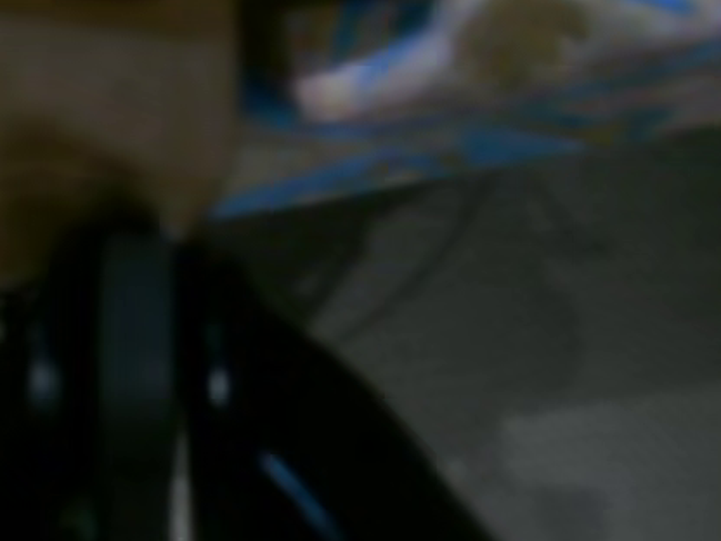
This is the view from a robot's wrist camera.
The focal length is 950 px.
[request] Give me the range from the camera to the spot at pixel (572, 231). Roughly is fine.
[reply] 99cm.
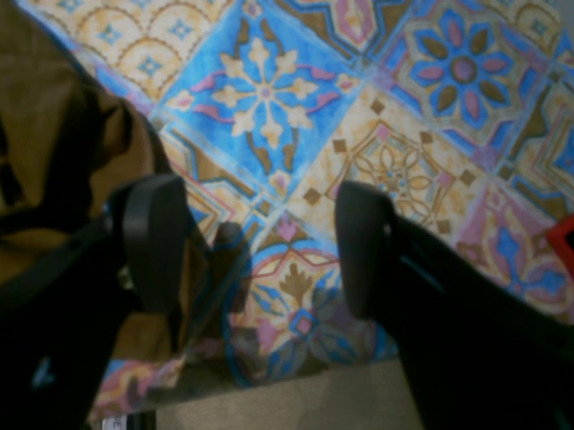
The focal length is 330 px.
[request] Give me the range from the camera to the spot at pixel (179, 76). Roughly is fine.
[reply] 18cm.
